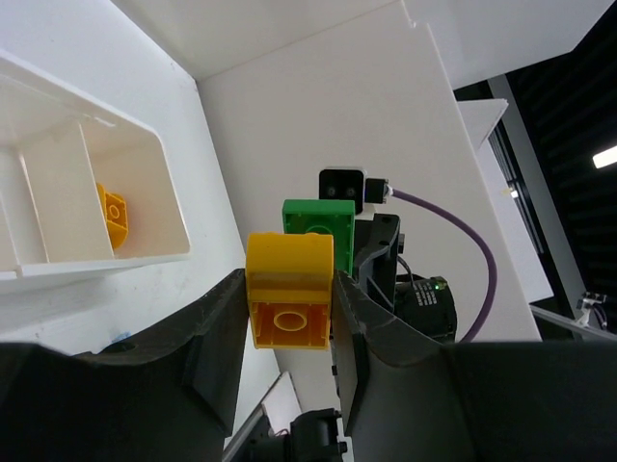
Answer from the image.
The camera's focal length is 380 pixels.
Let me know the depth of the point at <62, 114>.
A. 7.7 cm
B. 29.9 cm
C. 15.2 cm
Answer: B
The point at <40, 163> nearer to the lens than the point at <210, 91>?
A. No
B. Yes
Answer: B
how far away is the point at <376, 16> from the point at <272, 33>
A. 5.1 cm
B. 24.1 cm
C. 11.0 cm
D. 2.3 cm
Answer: B
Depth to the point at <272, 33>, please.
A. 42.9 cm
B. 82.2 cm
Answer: B
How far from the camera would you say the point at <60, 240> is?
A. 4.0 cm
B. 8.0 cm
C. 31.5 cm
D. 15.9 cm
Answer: C
